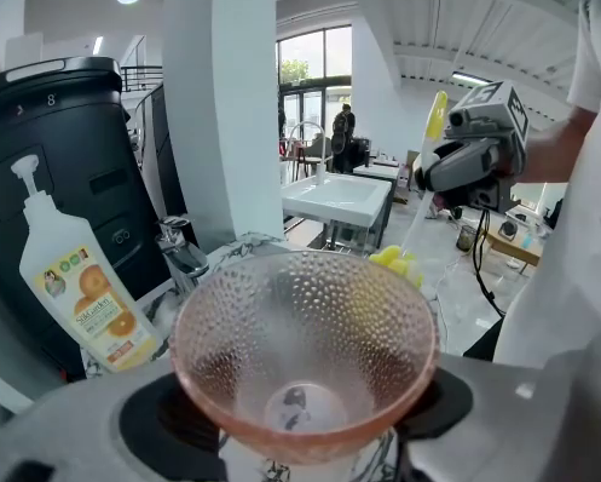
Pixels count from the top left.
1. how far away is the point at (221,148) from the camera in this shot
35.2 cm.
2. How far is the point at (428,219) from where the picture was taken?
266.7 cm.
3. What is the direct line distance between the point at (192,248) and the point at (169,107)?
45.5 cm.
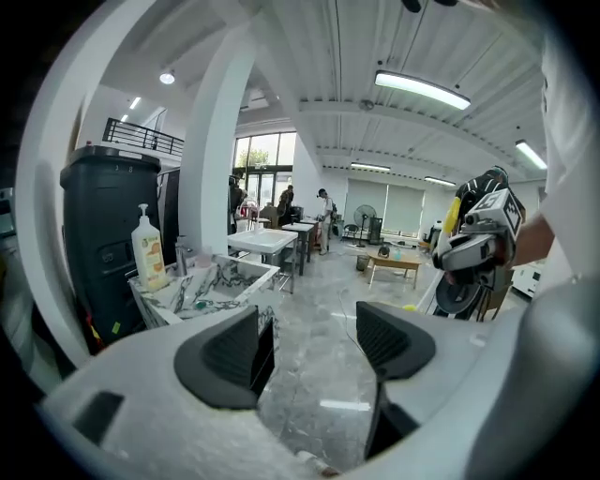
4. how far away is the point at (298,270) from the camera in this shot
243.3 cm.
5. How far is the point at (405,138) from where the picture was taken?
227.3 cm.
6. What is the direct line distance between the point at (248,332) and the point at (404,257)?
280.3 cm.
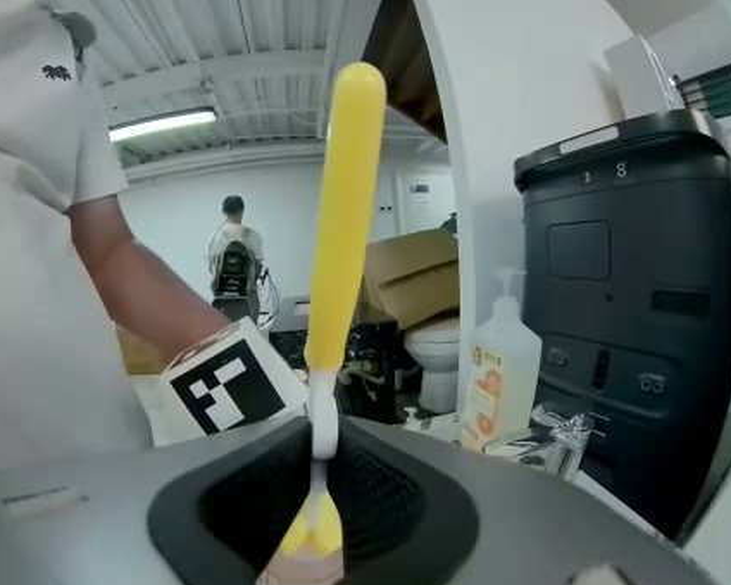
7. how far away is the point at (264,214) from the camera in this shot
336.6 cm.
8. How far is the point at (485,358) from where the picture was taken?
36.3 cm.
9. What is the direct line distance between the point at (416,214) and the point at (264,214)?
219.6 cm.
